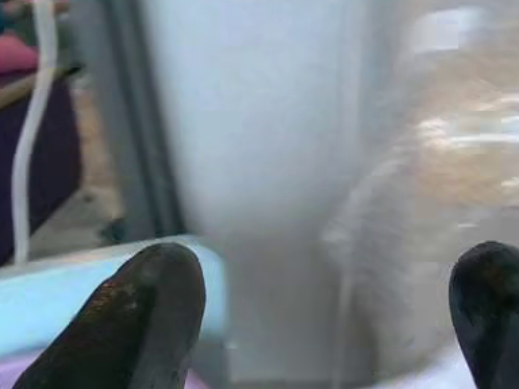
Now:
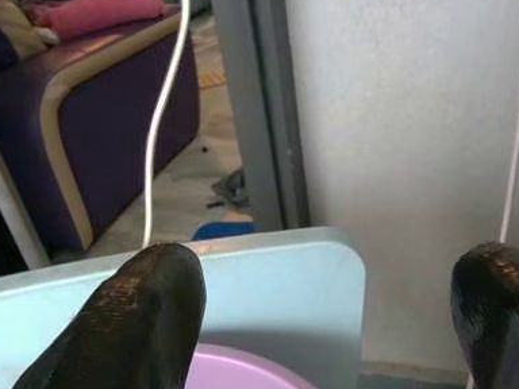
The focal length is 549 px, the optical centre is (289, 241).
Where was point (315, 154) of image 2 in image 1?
[197, 194]
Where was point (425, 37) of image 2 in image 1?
[291, 80]
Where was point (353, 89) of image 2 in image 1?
[228, 131]
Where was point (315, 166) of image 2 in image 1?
[197, 206]
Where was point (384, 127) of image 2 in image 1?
[261, 165]
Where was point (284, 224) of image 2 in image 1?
hidden
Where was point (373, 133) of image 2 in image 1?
[251, 171]
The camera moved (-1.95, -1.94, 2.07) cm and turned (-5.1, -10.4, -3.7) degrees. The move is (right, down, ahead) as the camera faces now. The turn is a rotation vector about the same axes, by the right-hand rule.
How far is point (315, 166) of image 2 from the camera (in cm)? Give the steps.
Match in image 1: (197, 206)
Lens distortion: small
Corrected for the turn = (197, 206) rotated by (5.1, 10.4, 3.7) degrees = (301, 155)
Shift in x = 301 - 315 = -14 px
Pixels from centre = 301 - 289 = 12 px
Depth = (focal length * move right - pixels from centre * move ahead) / shift = (549 * (-1.95) - 12 * 2.07) / (-14) = (-1070.55 - 24.84) / (-14) = -1095.39 / (-14) = 78.2 cm
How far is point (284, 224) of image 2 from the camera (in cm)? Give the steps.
Match in image 1: hidden, so can't triangulate
Estimated depth ~ 79.3 cm
